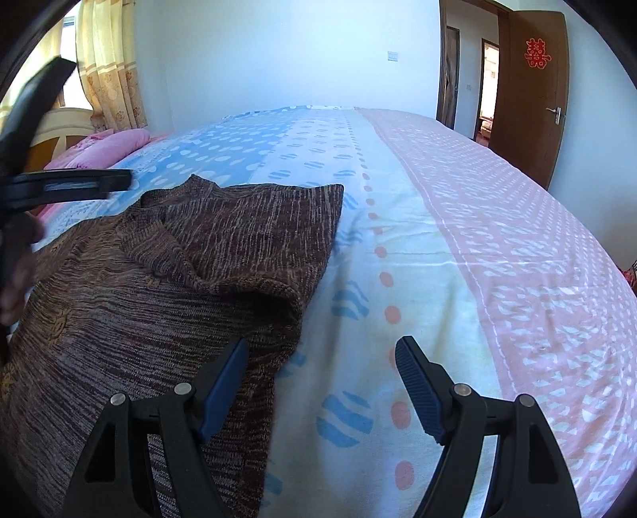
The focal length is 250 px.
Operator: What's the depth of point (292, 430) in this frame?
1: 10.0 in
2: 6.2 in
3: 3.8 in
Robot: 3
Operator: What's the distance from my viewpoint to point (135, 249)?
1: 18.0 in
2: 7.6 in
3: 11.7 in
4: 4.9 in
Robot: 2
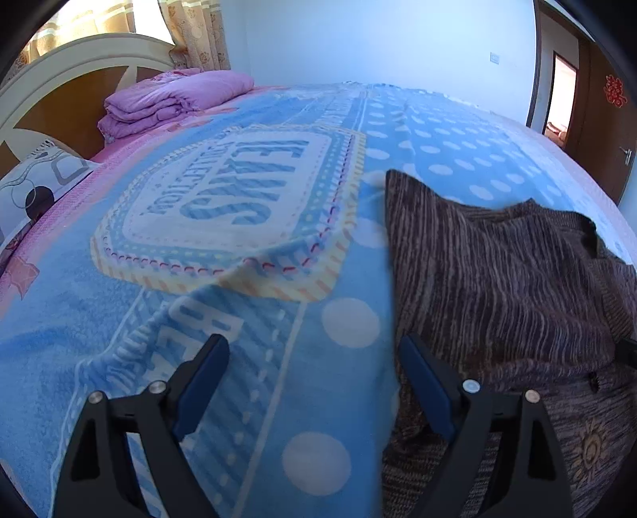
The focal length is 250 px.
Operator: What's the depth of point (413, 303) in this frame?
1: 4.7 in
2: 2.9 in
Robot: 1
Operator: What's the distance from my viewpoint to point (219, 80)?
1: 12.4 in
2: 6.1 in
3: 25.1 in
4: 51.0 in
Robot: 3
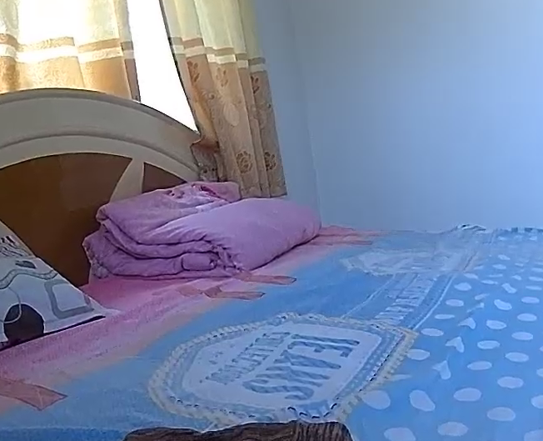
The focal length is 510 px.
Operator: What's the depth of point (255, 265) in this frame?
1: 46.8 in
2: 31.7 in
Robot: 1
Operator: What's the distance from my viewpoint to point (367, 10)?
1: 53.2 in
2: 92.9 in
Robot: 2
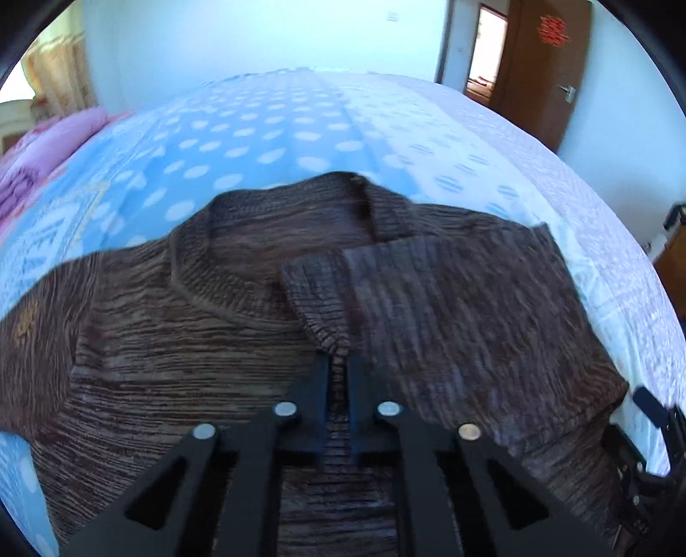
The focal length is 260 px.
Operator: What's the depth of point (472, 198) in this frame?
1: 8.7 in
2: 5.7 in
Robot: 1
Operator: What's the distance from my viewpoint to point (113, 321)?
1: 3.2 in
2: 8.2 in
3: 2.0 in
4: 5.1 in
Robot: 4
